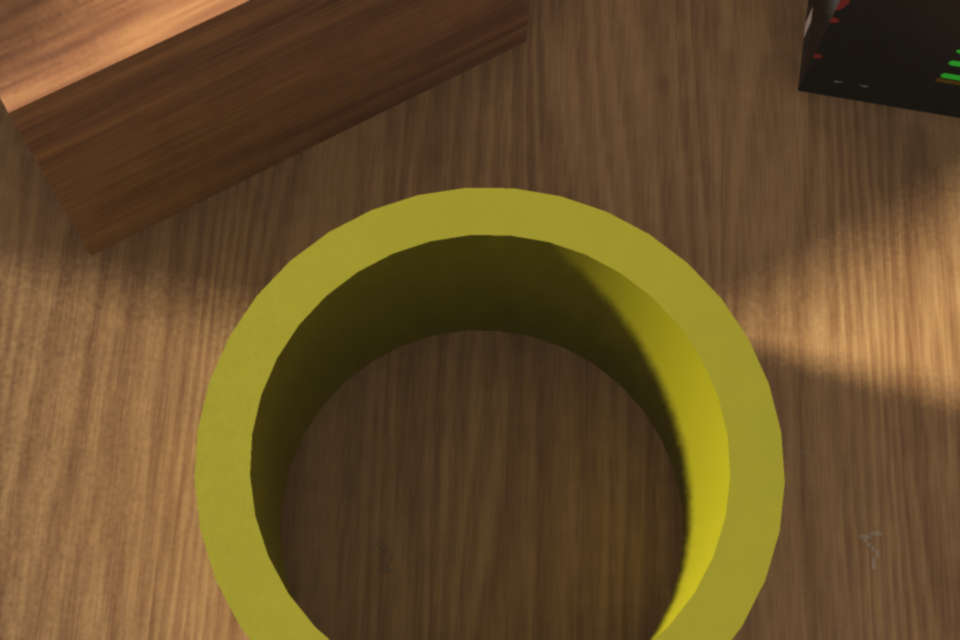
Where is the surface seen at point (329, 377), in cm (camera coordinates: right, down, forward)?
(-2.8, 1.1, 27.8)

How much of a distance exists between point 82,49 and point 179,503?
8.7 cm

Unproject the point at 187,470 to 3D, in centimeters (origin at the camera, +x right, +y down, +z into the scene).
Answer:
(-5.6, 2.9, 28.3)

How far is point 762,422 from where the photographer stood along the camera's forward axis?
0.784ft

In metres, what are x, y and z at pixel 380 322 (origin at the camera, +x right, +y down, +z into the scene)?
(-0.018, 0.000, 0.274)

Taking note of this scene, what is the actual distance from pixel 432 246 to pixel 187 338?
6.6 cm

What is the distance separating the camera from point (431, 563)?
278mm

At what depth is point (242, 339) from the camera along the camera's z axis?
242 millimetres

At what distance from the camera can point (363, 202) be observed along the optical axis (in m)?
0.303

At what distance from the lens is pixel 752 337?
29.5cm

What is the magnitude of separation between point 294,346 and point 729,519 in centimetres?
7.6

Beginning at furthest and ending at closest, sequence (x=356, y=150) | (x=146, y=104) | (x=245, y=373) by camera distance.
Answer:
(x=356, y=150), (x=146, y=104), (x=245, y=373)

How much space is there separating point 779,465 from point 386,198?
0.106 m

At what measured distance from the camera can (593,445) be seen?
0.287 metres

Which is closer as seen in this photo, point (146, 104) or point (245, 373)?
point (245, 373)

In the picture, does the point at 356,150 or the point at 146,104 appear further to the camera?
the point at 356,150

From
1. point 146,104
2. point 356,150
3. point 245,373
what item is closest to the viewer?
point 245,373

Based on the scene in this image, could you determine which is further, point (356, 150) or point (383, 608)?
point (356, 150)

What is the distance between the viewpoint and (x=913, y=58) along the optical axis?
0.294 m

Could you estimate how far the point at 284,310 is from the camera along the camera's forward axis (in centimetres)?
24.3

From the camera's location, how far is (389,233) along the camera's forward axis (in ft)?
0.815

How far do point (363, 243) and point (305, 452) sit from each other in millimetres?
55

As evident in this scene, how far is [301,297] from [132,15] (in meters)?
0.055
